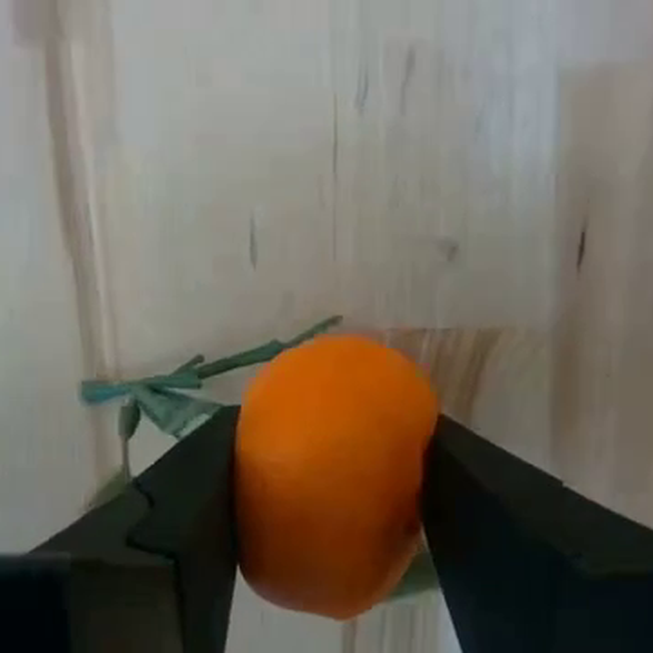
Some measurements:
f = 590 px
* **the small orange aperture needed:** 2.7cm
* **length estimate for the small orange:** 4.1cm
